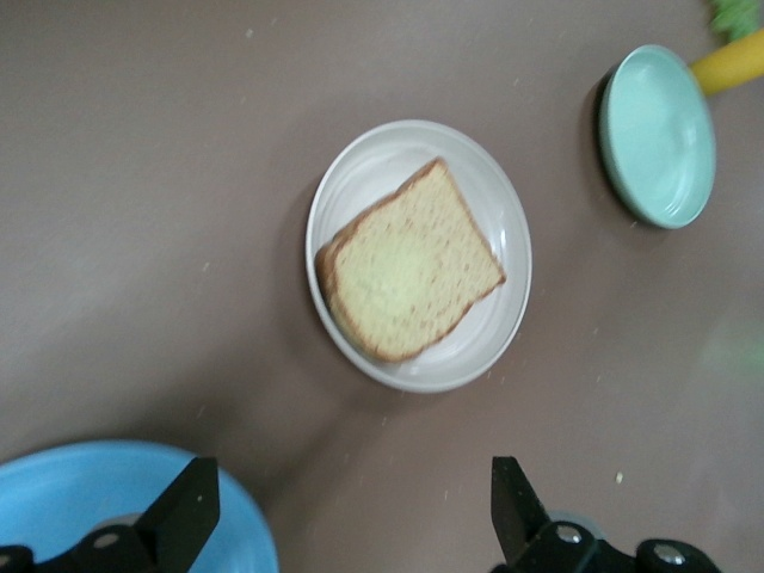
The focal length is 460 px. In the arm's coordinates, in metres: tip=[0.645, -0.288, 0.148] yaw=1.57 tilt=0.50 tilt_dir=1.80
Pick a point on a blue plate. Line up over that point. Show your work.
Blue plate: pixel (72, 509)
Where the gripper would land: (257, 392)
Error right in the picture: about -0.101 m
Error up in the picture: about -0.047 m
Picture right, in the arm's axes = (cos(yaw), sin(yaw)) = (cos(1.57), sin(1.57)) = (0.001, 1.000)
Picture up, in the arm's axes = (-sin(yaw), cos(yaw)) = (-1.000, 0.001)
Move = error right * picture right + error up * picture up = -0.101 * (0.001, 1.000) + (-0.047) * (-1.000, 0.001) = (0.047, -0.101) m
Goal = tip + move = (0.645, -0.288) + (0.047, -0.101) = (0.692, -0.389) m
Distance to move = sqrt(0.047^2 + (-0.101)^2) = 0.111 m
Already lined up (within 0.02 m)? 0.111 >= 0.02, so no
